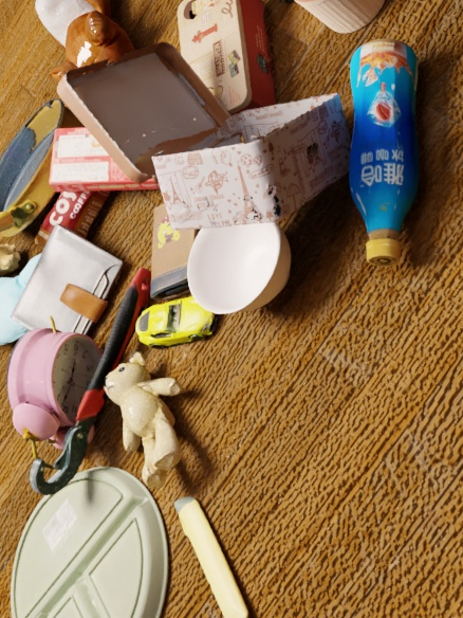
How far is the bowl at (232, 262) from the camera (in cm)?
97.5
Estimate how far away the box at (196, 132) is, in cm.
95.6
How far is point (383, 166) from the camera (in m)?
0.877
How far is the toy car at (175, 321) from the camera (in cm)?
104.7
